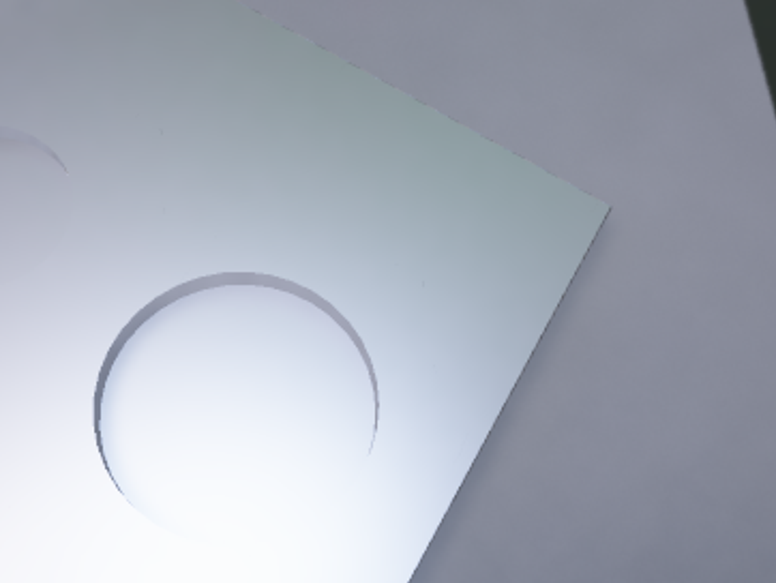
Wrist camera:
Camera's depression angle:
66 degrees
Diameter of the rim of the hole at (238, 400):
5 cm
